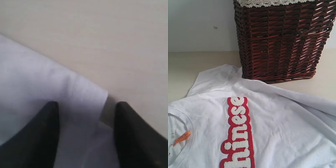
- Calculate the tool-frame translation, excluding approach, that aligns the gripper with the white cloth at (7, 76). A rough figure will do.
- To point right at the white cloth at (7, 76), I need to shift 5 cm left and 2 cm up.
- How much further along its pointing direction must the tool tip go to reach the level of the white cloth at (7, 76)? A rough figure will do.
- To be level with the white cloth at (7, 76), the gripper must still advance 2 cm.
